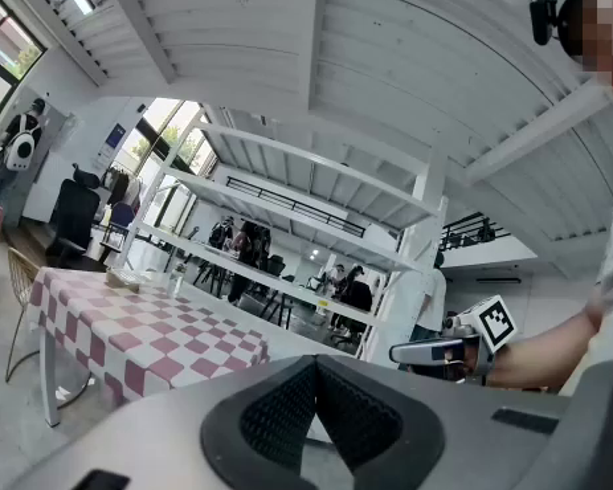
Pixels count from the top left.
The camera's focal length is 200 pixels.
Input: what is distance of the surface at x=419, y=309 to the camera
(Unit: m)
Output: ~1.146m
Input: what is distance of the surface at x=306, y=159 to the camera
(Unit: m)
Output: ~1.340m
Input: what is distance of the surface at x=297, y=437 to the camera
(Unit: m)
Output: ~0.073m
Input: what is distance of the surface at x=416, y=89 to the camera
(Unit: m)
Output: ~1.360m
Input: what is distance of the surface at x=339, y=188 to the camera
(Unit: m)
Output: ~1.556m
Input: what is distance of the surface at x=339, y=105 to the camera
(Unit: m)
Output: ~1.872m
